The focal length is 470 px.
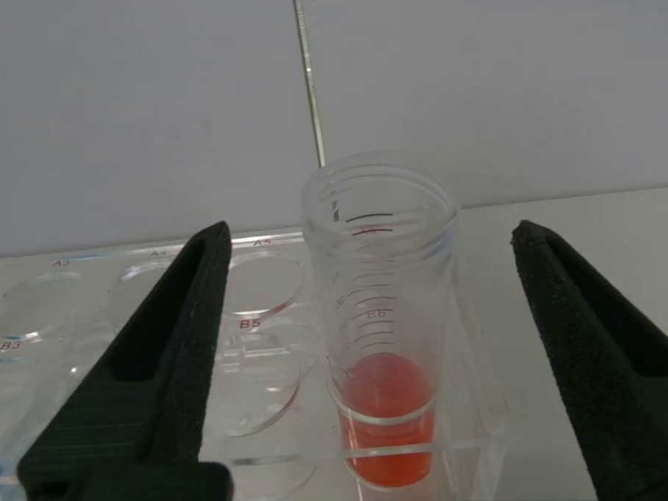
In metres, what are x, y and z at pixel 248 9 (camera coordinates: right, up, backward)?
(-0.039, 0.110, -0.215)

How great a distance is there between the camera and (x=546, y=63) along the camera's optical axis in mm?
233

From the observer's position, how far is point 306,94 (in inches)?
9.52

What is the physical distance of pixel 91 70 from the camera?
23.1 cm

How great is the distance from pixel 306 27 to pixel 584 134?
16.1 centimetres

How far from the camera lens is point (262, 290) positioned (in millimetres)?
252

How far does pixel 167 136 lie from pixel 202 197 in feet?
0.14

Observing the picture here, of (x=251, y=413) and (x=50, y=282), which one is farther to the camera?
(x=50, y=282)

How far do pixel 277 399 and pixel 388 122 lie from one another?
151mm

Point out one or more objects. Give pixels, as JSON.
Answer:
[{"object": "red tube", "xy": [382, 318]}]

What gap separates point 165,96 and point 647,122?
0.845ft

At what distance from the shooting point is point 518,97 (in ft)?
0.80

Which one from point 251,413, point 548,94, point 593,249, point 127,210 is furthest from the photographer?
point 127,210

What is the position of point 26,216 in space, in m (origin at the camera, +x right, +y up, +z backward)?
(-0.188, 0.021, -0.288)

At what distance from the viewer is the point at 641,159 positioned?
0.27 metres

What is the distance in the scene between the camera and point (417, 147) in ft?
0.86

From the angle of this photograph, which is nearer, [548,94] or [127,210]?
[548,94]

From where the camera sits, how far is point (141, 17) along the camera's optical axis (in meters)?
0.22
